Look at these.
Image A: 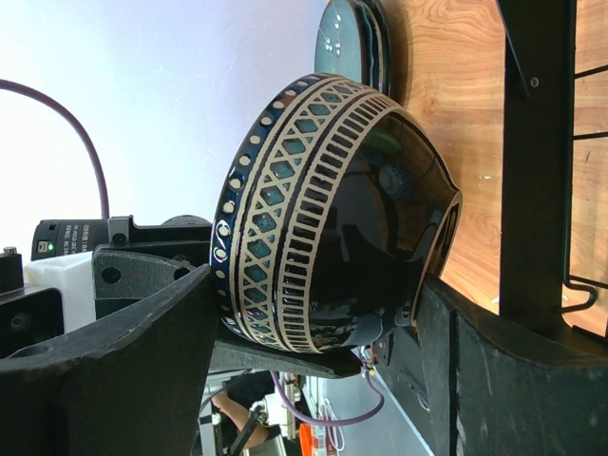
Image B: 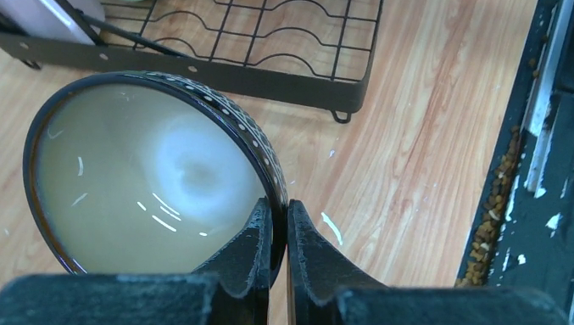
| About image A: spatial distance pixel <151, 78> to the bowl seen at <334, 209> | 79.1 cm |
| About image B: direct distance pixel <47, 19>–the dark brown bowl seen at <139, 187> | 28.1 cm |
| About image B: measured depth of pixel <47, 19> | 34.2 cm |
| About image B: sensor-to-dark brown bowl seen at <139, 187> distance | 16.4 cm |
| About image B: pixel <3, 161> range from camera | 39.2 cm |
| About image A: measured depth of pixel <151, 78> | 79.4 cm |
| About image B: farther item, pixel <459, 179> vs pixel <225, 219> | pixel <459, 179> |
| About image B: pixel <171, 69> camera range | 34.0 cm |
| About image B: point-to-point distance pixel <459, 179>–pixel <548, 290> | 11.1 cm |
